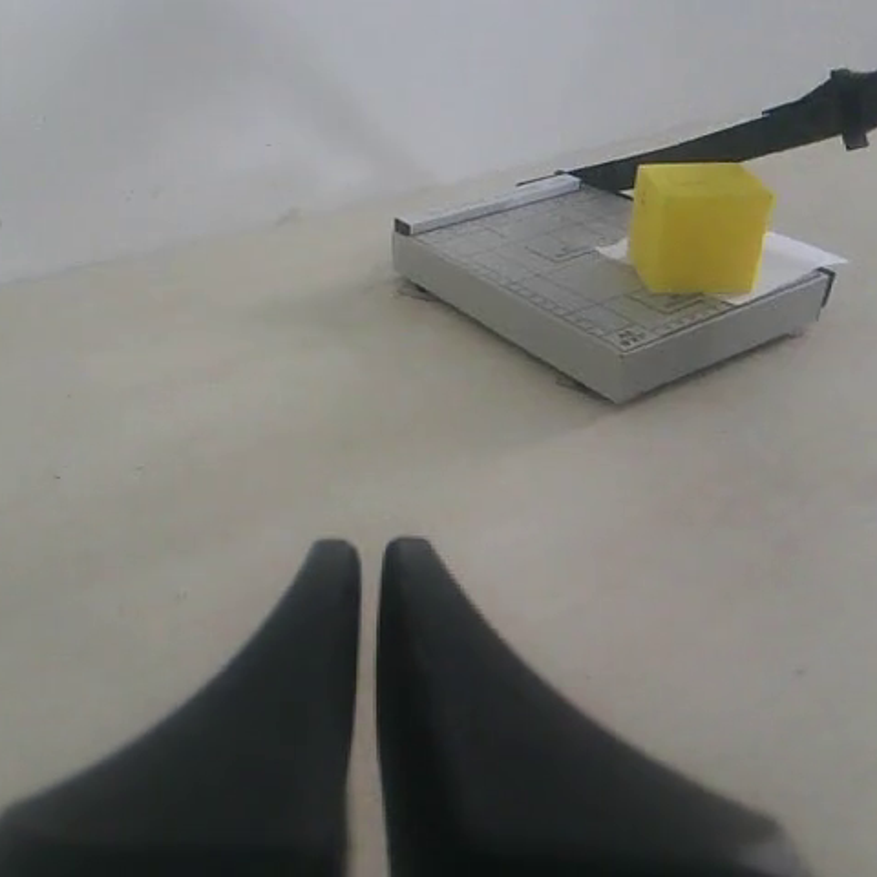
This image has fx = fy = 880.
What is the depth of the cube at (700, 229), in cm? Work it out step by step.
Actual size ≈ 7.9 cm
Opposite edges: (700, 163), (700, 291)
Apparent size = 291 − 163 = 128 px
Depth = focal length × actual size / apparent size = 880 × 7.9 / 128 = 54.3 cm
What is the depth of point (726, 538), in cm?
40.5
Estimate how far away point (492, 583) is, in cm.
38.2
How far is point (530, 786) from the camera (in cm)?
6.1
